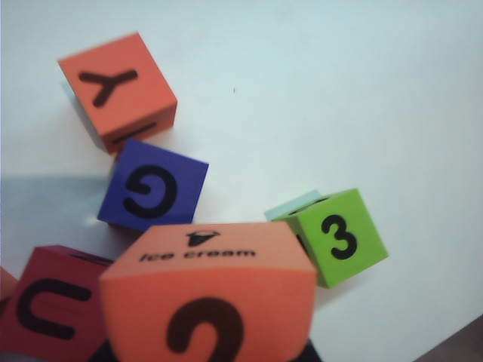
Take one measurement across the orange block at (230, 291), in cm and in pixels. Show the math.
Physical size ≈ 4.8 cm
Edge pixels: (101, 291), (314, 291)
Size in the image = 314 − 101 = 213 px
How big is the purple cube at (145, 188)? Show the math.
Physical size ≈ 4.9 cm
Edge pixels: (113, 178), (196, 205)
Size in the image = √((196 − 113)² + (205 − 178)²) = 87 px
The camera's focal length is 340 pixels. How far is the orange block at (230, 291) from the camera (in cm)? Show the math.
Depth = focal length × physical size ÷ size in the image = 340 × 4.8 ÷ 213 = 7.7 cm
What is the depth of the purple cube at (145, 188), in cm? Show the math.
Depth = focal length × physical size ÷ size in the image = 340 × 4.9 ÷ 87 = 19.1 cm
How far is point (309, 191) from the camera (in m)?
0.279
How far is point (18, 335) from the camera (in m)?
0.169
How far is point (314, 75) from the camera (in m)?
0.298
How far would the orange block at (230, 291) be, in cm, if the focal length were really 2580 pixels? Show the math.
Depth = focal length × physical size ÷ size in the image = 2580 × 4.8 ÷ 213 = 58.1 cm
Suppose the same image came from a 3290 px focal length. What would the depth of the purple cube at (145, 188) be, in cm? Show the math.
Depth = focal length × physical size ÷ size in the image = 3290 × 4.9 ÷ 87 = 185.3 cm
